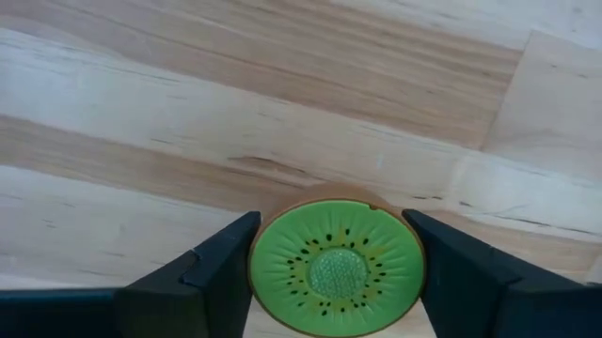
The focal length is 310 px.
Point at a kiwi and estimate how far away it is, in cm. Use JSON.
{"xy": [337, 258], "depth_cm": 8.0}
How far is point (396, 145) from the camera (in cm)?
10.8
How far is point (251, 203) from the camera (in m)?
0.110
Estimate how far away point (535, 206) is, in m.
0.123
